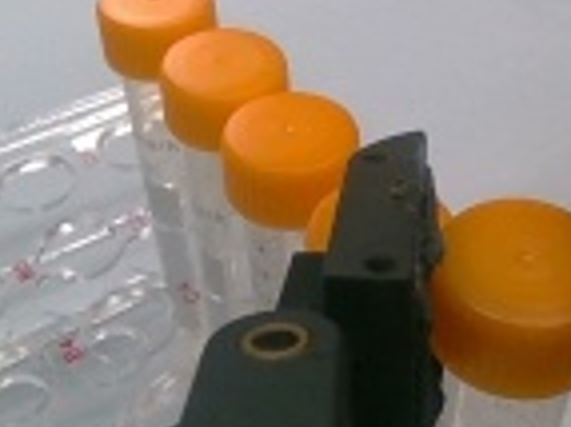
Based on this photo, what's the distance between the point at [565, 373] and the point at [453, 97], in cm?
My estimate is 25.4 centimetres.
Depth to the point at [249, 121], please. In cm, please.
I'd say 13.3 centimetres.
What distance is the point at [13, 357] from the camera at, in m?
Roughly 0.170 metres from the viewpoint.
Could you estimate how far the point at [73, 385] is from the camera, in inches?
6.5 inches from the camera.
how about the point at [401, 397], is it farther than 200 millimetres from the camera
Nope
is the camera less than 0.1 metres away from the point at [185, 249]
Nope
